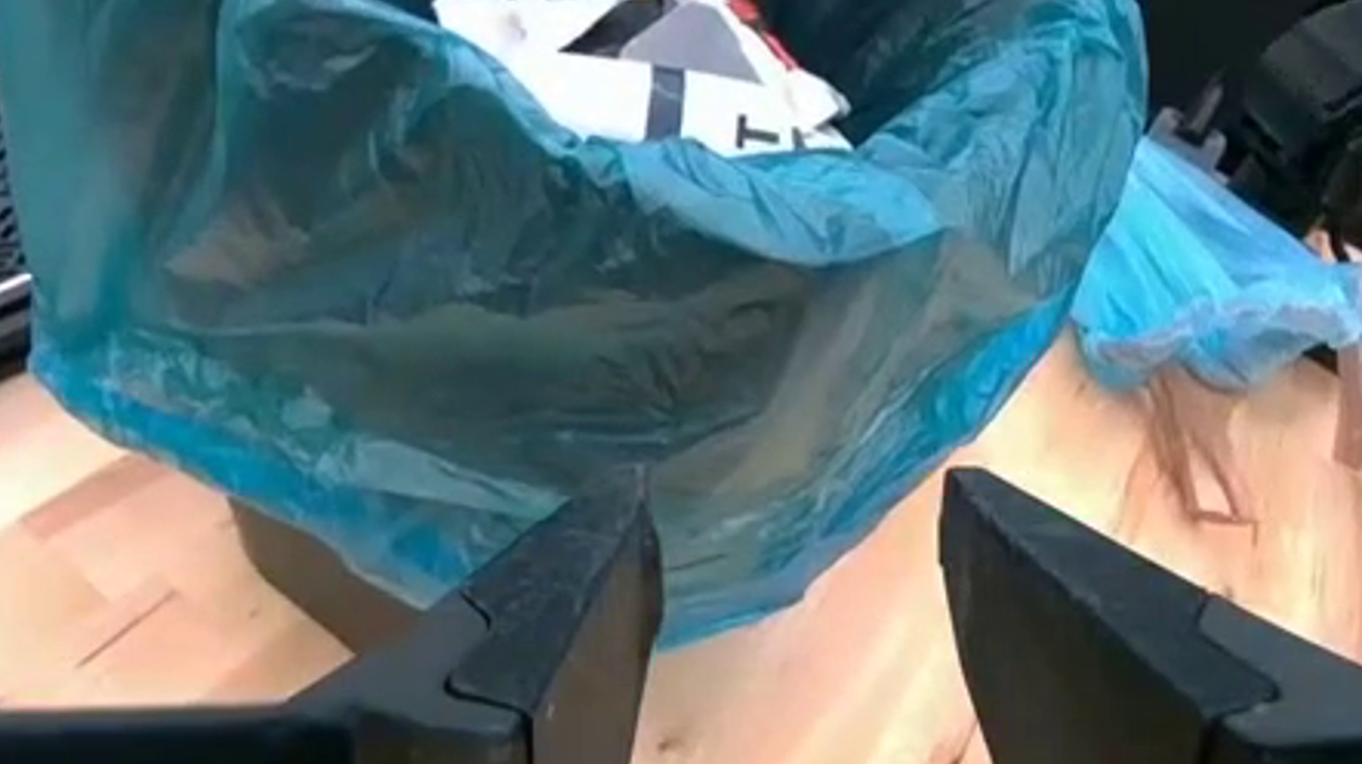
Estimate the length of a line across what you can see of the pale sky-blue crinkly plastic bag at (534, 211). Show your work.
True span ≈ 22.6 cm
Edge pixels: (20, 211), (1110, 211)
Span in pixels = 1110 - 20 = 1090 px
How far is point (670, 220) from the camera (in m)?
0.132
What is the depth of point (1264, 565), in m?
0.469
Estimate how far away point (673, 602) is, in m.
0.185
